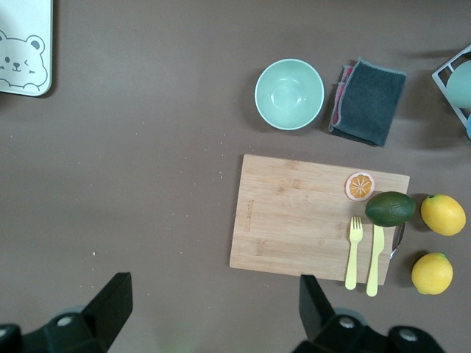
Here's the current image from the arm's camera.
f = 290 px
Do you need to move left to be aligned with the cutting board near <295, 211>? (yes/no)
Answer:
no
What is the forward (approach-axis) distance from the jaw tips to the cutting board near <295, 211>?
Answer:
400 mm
